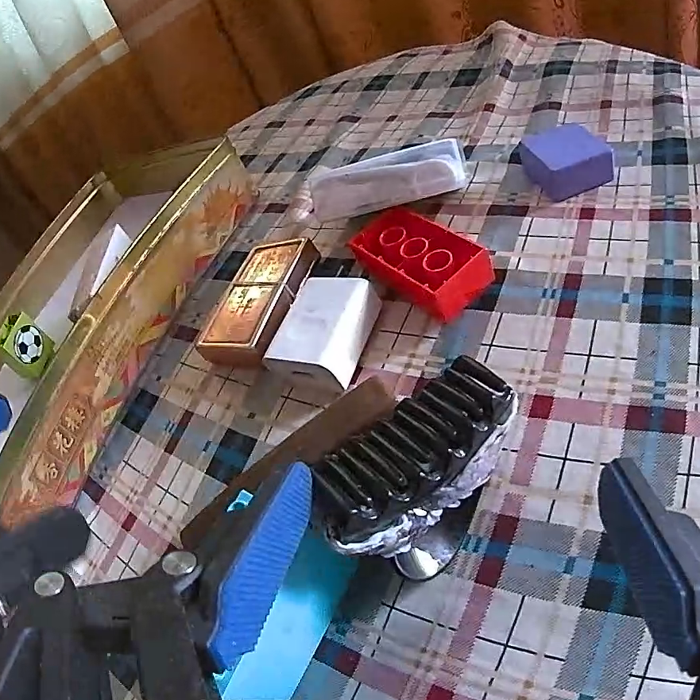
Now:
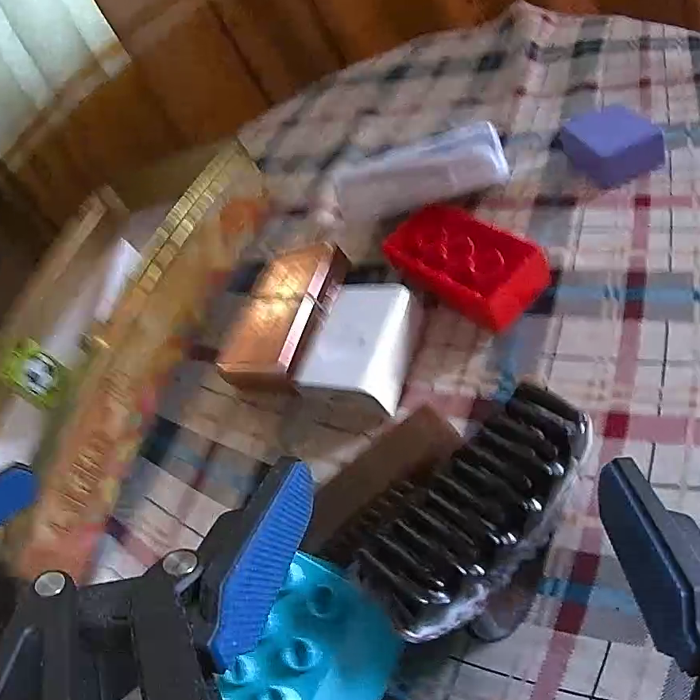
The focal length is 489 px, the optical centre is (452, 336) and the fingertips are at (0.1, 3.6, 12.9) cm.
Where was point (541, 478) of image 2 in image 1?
[468, 433]
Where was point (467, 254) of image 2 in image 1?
[421, 252]
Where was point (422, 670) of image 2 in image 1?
[357, 614]
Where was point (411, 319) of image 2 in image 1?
[370, 307]
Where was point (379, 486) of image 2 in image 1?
[325, 448]
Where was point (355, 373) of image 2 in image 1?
[316, 352]
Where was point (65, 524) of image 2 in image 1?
[45, 479]
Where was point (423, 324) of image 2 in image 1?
[380, 313]
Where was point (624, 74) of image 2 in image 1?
[588, 94]
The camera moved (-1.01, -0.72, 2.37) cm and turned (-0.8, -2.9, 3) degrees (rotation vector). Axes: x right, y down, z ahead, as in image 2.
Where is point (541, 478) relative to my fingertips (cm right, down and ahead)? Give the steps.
Same point in image 1: (468, 433)
Lens distortion: small
Without the rotation = (468, 433) rotated by (0.8, 2.9, -3) degrees = (498, 425)
Disparity in y = 425 − 478 = -53 px
Pixels from centre = 425 − 336 = 89 px
Depth = (focal length × move down − pixels from centre × move ahead) ÷ disparity = (489 × (-0.72) − 89 × 2.37) ÷ (-53) = (-352.08 − 210.93) ÷ (-53) = -563.01 ÷ (-53) = 10.6 cm
Right of the camera = (x − centre x) × depth ÷ focal length = (541 − 452) × 10.6 ÷ 489 = 1.9 cm
Down from the camera = (y − centre y) × depth ÷ focal length = (478 − 336) × 10.6 ÷ 489 = 3.1 cm
From the fingertips = (right, down, depth) − fingertips = (1.9, 3.1, 10.6) − (0.1, 3.6, 12.9) = (1.8, -0.5, -2.3) cm
Is that point where the fingertips would close? maybe
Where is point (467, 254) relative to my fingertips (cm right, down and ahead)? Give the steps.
Same point in image 1: (421, 252)
Lens distortion: small
Without the rotation = (421, 252) rotated by (0.8, 2.9, -3) degrees = (441, 246)
Disparity in x = 441 − 467 = -26 px
Pixels from centre = 441 − 452 = -11 px
Depth = (focal length × move right − pixels from centre × move ahead) ÷ disparity = (489 × (-1.01) − (-11) × 2.37) ÷ (-26) = (-493.89 − (-26.07)) ÷ (-26) = -467.82 ÷ (-26) = 18.0 cm
Right of the camera = (x − centre x) × depth ÷ focal length = (467 − 452) × 18.0 ÷ 489 = 0.6 cm
Down from the camera = (y − centre y) × depth ÷ focal length = (254 − 336) × 18.0 ÷ 489 = -3.0 cm
From the fingertips = (right, down, depth) − fingertips = (0.6, -3.0, 18.0) − (0.1, 3.6, 12.9) = (0.5, -6.6, 5.1) cm
Is that point where the fingertips would close? no
